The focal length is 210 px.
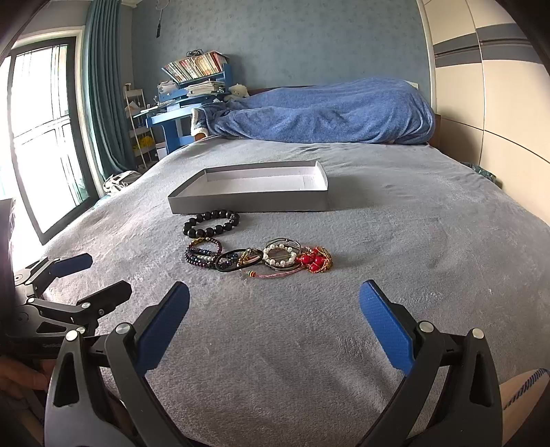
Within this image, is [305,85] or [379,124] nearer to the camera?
[379,124]

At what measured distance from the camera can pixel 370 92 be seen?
3.023 feet

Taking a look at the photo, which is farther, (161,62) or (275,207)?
(161,62)

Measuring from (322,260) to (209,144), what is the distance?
97.6cm

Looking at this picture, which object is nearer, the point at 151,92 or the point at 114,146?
the point at 114,146

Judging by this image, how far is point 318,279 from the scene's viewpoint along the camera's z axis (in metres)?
0.216

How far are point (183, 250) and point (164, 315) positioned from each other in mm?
220

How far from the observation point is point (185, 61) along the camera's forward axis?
55.06 inches

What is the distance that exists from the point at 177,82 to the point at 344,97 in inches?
60.46

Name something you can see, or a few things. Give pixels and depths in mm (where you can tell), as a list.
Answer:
- purple bead bracelet [203,252]
- pearl bracelet [280,256]
- black bead bracelet [210,222]
- blue blanket [319,112]: 998 mm
- open grey box [248,201]: 350 mm

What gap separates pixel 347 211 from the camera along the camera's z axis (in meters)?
0.339

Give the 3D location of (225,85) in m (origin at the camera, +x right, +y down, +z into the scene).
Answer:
(-0.398, -1.183, 1.480)

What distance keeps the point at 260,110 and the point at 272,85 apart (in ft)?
2.548

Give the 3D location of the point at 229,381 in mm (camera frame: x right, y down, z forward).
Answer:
(-33, 119, 127)

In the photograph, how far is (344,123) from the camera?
960 mm

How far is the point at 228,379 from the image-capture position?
129 mm

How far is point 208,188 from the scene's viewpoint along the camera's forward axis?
1.605ft

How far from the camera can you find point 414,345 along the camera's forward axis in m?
0.056
